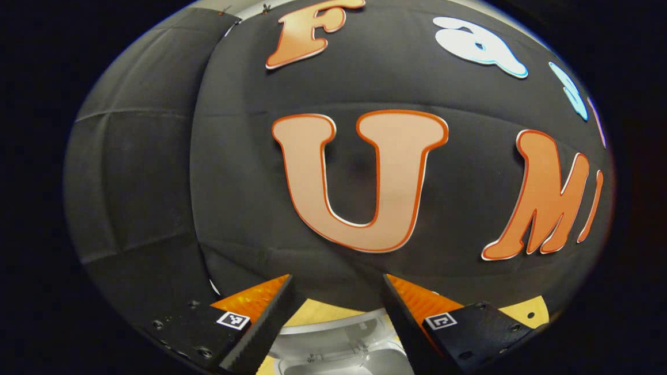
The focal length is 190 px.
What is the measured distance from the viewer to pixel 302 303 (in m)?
0.582

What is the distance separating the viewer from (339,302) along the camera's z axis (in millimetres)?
521

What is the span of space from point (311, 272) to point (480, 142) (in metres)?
0.550

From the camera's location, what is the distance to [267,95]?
405 millimetres

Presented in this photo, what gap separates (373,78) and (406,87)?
7.1 centimetres

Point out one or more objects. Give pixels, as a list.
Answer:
- open bin (343,359)

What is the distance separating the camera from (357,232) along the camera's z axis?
37.8cm

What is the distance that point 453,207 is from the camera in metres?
0.297

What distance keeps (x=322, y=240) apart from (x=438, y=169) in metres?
0.319

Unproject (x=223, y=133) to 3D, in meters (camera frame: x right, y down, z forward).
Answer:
(-0.303, -0.168, 0.420)

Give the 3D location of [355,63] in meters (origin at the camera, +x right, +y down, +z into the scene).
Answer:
(0.045, -0.304, 0.310)

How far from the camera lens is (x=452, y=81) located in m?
0.244

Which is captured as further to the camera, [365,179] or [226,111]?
[226,111]

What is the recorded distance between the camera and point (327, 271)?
46.1cm

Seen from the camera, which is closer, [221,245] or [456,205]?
[456,205]

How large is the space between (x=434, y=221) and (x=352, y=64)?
1.352 ft

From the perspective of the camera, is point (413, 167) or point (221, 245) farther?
point (221, 245)

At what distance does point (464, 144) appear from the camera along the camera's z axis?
26.3 centimetres
